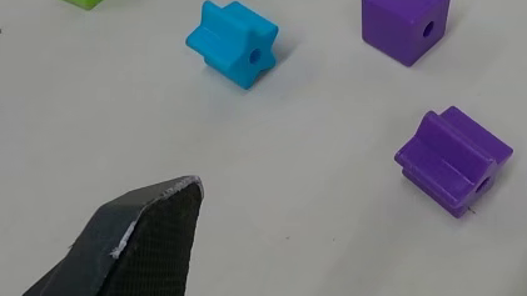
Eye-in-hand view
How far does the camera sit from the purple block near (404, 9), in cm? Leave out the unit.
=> 20.6
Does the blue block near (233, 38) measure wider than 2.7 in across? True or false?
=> false
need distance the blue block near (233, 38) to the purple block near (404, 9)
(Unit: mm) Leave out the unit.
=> 74
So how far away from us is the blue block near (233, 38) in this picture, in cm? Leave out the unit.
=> 21.2
